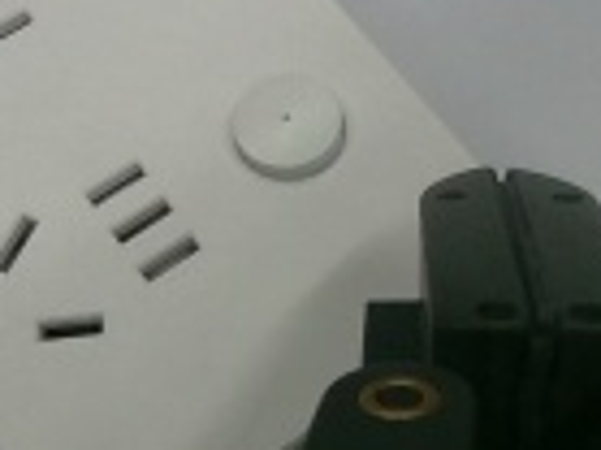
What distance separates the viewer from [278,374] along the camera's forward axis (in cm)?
11.0

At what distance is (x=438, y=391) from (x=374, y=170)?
0.050 metres

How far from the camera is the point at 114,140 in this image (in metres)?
0.126

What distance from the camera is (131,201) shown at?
121 mm

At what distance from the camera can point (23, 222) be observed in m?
0.123

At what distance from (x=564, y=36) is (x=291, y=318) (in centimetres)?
8.1

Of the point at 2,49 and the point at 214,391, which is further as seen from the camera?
the point at 2,49

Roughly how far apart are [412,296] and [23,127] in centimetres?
5.5

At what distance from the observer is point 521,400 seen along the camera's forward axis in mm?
79

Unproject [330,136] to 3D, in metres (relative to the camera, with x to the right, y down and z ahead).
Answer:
(0.004, -0.011, 0.120)

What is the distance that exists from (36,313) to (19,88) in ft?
0.105

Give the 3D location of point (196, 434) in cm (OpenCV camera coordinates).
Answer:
(-1.1, 2.4, 10.8)

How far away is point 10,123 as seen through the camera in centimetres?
12.8

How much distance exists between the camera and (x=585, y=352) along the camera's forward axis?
0.077 meters

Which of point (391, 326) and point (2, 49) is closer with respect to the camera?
point (391, 326)

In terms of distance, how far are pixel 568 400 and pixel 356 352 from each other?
0.117 ft

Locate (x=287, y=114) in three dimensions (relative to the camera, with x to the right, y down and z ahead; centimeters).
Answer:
(-0.1, -1.4, 12.2)

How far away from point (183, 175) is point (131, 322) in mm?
20

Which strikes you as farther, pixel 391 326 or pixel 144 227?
pixel 144 227

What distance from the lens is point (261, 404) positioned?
0.355 ft

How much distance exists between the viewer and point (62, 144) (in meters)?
0.126
